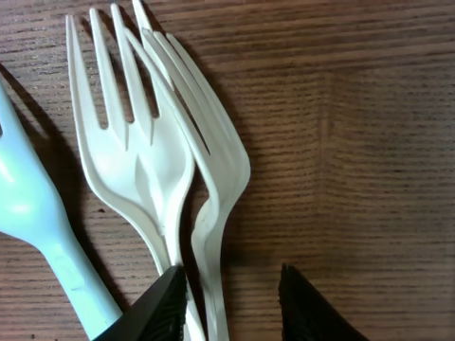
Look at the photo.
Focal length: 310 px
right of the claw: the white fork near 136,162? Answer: No
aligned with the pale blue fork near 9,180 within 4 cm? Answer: No
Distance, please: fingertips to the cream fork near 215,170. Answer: Approx. 3.6 cm
